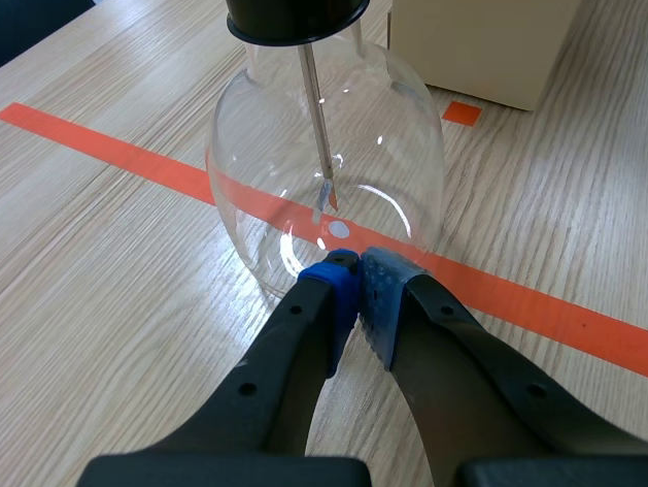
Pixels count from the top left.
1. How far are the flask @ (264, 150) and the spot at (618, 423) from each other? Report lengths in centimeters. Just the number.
15.9
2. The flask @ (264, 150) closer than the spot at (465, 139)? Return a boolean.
true
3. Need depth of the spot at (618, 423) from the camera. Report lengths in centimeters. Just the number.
14.4
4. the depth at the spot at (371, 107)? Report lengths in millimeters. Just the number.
129
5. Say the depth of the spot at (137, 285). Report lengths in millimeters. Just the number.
205
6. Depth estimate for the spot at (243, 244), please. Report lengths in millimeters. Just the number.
157
